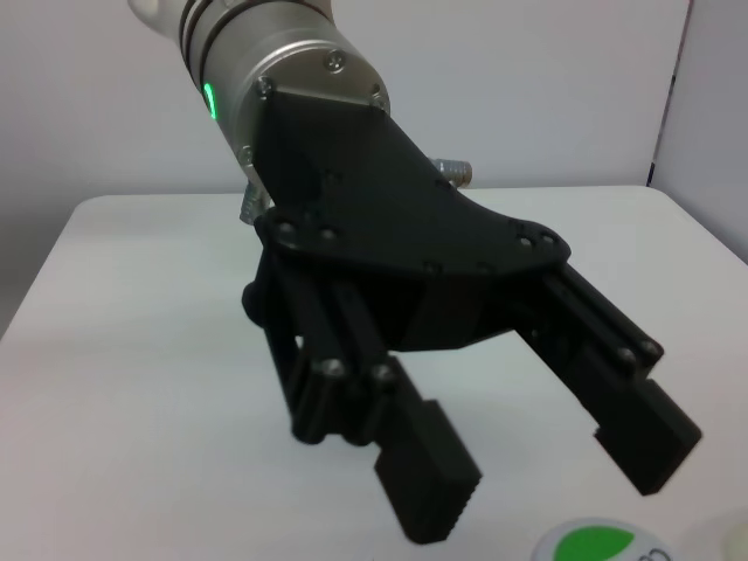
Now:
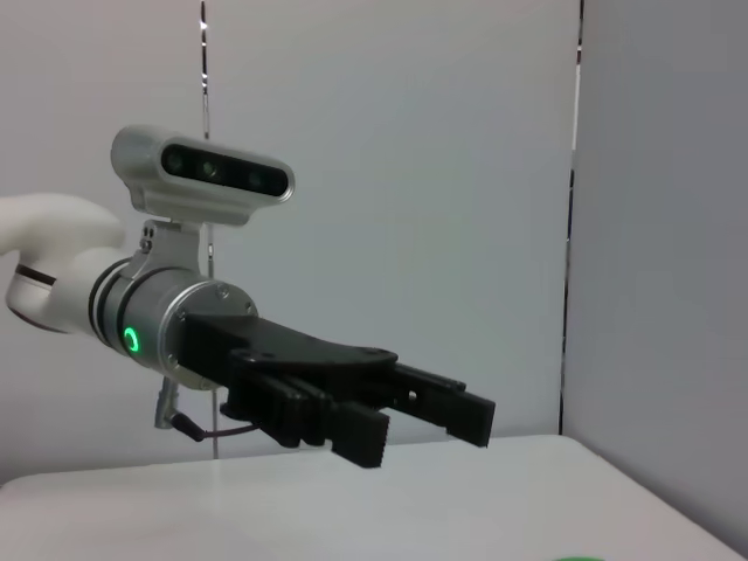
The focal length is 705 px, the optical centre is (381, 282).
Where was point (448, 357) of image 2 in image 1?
[536, 88]
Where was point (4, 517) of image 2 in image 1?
[81, 236]
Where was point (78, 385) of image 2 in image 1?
[141, 106]
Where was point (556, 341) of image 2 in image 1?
[666, 73]
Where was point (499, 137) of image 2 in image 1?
out of view
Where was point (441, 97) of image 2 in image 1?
out of view
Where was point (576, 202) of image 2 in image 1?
out of view
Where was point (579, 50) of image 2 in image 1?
out of view
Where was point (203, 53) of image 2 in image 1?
out of view
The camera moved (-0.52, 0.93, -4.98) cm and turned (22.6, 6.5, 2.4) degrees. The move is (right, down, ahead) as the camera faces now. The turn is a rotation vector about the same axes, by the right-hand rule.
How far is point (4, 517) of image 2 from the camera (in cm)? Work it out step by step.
Same point in image 1: (81, 236)
Lens distortion: small
Corrected for the turn = (81, 236) rotated by (-22.6, -6.5, -2.4) degrees = (-37, 546)
Disparity in x = -37 - 4 = -41 px
Pixels from centre = -37 - 381 = -418 px
Depth = (focal length * move right - pixels from centre * move ahead) / disparity = (705 * (-0.52) - (-418) * (-4.98)) / (-41) = (-366.6 - 2081.64) / (-41) = -2448.24 / (-41) = 59.7 cm
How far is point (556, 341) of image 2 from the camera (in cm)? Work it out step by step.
Same point in image 1: (666, 73)
Lens distortion: small
Corrected for the turn = (666, 73) rotated by (-22.6, -6.5, -2.4) degrees = (565, 350)
Disparity in x = 565 - 556 = 9 px, too small to triangulate
Depth by eye ~ 83.6 cm
